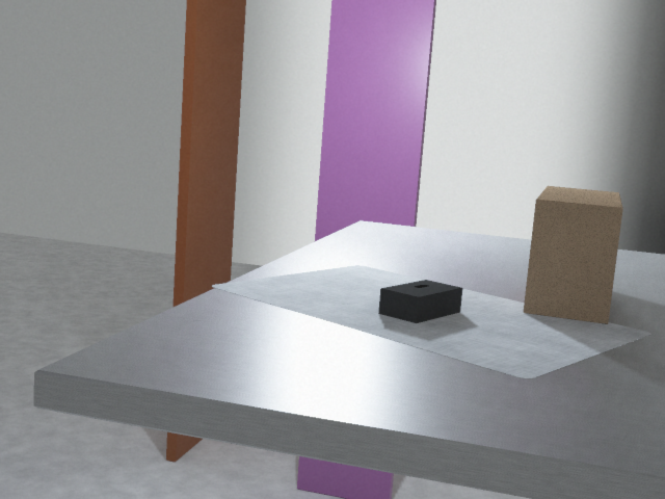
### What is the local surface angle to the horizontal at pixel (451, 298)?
Approx. 90°

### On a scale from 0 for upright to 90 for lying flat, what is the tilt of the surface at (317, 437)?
Approx. 0°

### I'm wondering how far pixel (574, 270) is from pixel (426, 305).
Approx. 172 mm

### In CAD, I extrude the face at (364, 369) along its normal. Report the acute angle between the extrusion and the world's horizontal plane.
Approx. 90°

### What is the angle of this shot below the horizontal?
Approx. 10°

